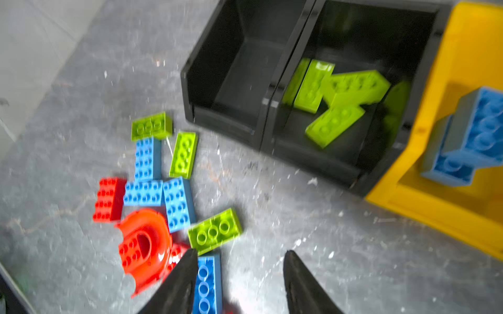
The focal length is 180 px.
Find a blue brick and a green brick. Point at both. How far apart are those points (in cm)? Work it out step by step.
Blue brick: at (180, 214), depth ≈ 23.8 cm
Green brick: at (219, 229), depth ≈ 22.3 cm
Offset across the image ≈ 5.5 cm
Depth offset = 23.8 − 22.3 = 1.5 cm
Straight-line distance = √(offset across the image² + depth offset²) = √(5.5² + 1.5²) = 5.7 cm
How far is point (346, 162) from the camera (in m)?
0.218
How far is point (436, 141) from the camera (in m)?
0.186
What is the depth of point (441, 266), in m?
0.179
